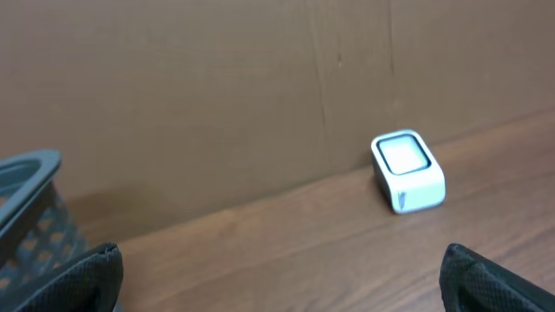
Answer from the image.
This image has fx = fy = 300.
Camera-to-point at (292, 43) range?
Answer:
20.0 in.
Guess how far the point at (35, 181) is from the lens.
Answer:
11.4 in.
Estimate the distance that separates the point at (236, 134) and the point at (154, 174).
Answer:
7.0 in.
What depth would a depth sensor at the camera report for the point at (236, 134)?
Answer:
22.6 in.
